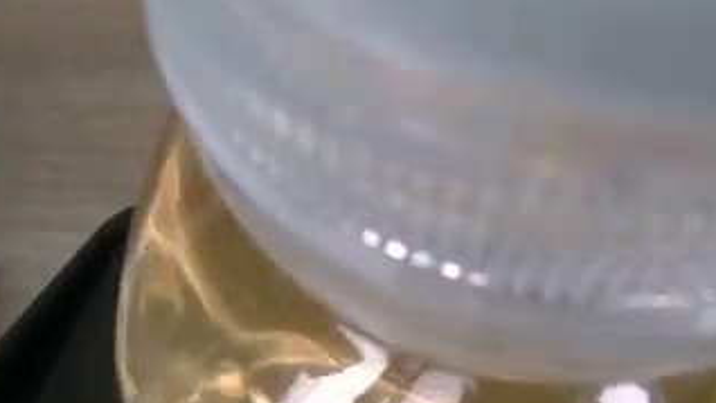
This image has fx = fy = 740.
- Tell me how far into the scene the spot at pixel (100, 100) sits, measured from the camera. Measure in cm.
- 25.6cm
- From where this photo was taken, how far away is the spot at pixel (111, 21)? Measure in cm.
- 27.4cm
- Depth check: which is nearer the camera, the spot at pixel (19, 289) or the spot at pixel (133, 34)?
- the spot at pixel (19, 289)
